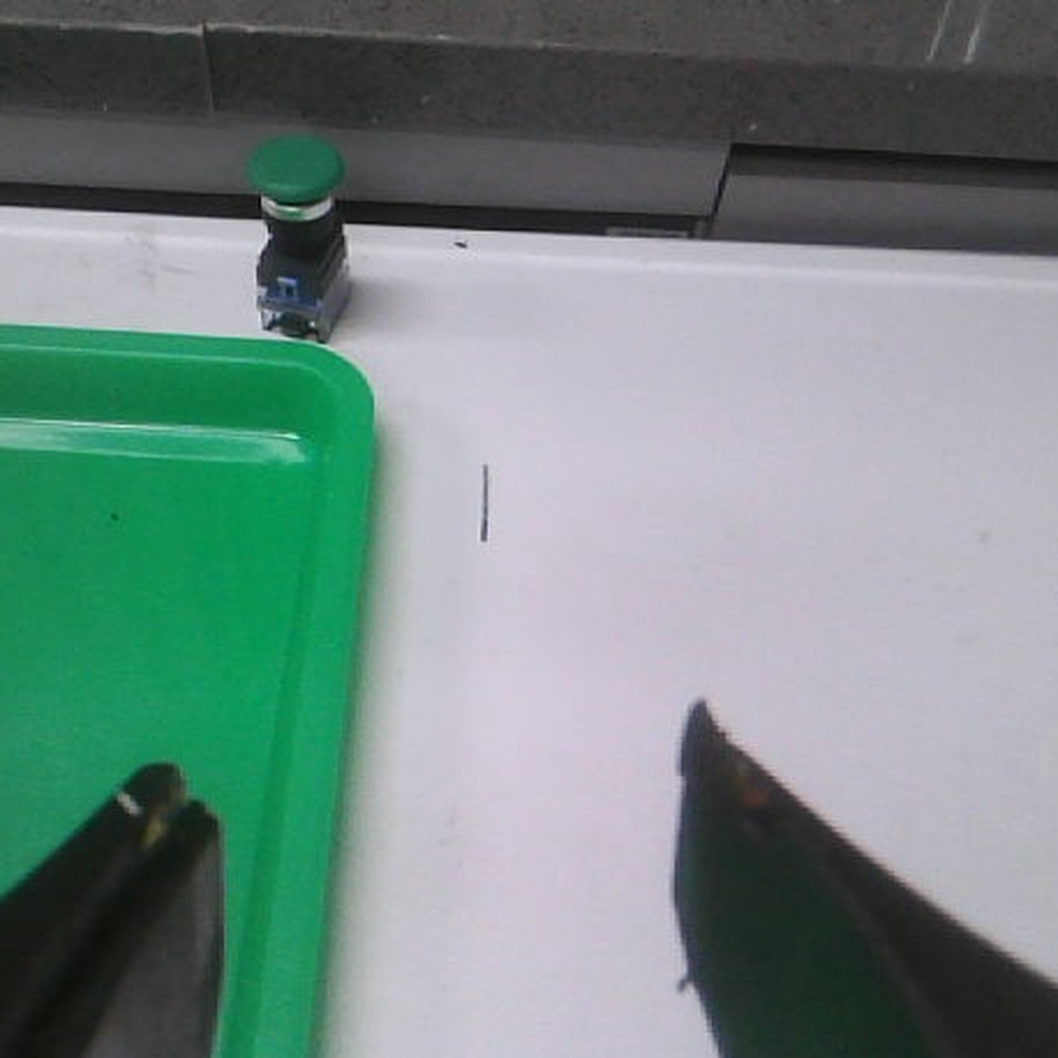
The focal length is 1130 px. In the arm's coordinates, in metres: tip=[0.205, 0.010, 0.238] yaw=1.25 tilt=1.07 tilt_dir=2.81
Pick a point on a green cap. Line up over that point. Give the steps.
Green cap: at (294, 167)
Where the gripper would land: below the image
Offset right in the image ≈ -0.049 m
Offset up in the image ≈ 0.339 m
Image right, in the arm's axes = (cos(yaw), sin(yaw)) = (cos(1.25), sin(1.25)) = (0.315, 0.949)
Image up, in the arm's axes = (-sin(yaw), cos(yaw)) = (-0.949, 0.315)
Move = offset right × image right + offset up × image up = -0.049 × (0.315, 0.949) + 0.339 × (-0.949, 0.315) = (-0.337, 0.060) m
Target = tip + move = (0.205, 0.010) + (-0.337, 0.060) = (-0.132, 0.070) m
Distance to move = √((-0.337)² + 0.060²) = 0.342 m
Lined up already (within 0.02 m)? 0.342 ≥ 0.02, so no
